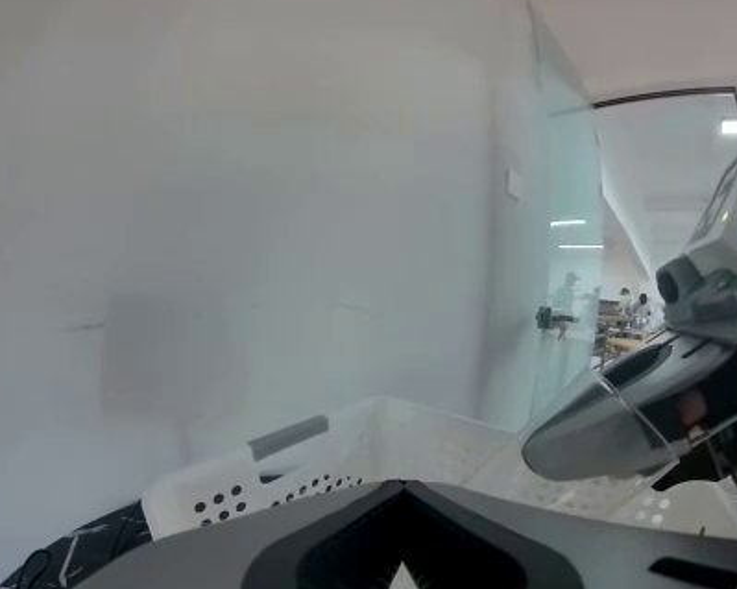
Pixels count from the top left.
Input: Tell me the distance between the camera and the surface at (499,296).
Output: 0.852 m
Input: Is the surface at (255,117) less than 0.2 m away from where the picture was taken? Answer yes or no.
Output: no
Input: Which of these two is further from the camera: the surface at (388,475), the surface at (560,213)?
Output: the surface at (560,213)
Input: Pick the farther one: the surface at (423,268) or the surface at (266,440).
Output: the surface at (423,268)
Input: Work out how far the surface at (414,143) is from the camera's viewpoint.
Output: 0.639 m
Input: how far the surface at (423,268) from the surface at (388,475)
Output: 0.480 m
Input: How far is the surface at (255,117) from the surface at (266,440)?
Output: 0.510 m
Input: Next, the distance between the surface at (414,143) and the surface at (499,296).
Output: 0.531 m
